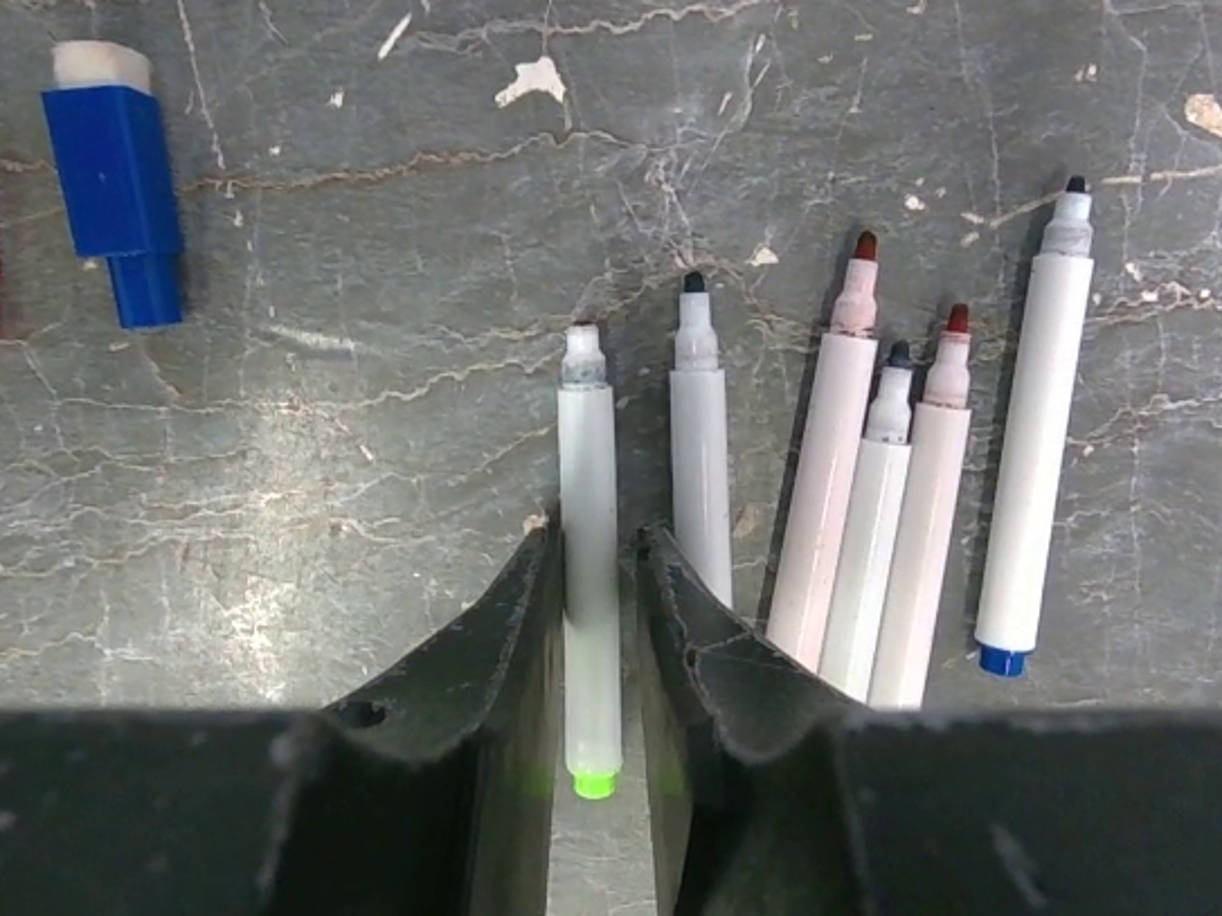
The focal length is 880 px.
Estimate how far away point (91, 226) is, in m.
0.127
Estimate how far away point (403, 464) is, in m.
0.149
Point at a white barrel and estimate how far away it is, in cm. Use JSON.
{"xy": [696, 392], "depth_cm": 14.2}
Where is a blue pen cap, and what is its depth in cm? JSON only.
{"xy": [106, 129], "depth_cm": 12.5}
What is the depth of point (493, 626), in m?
0.098
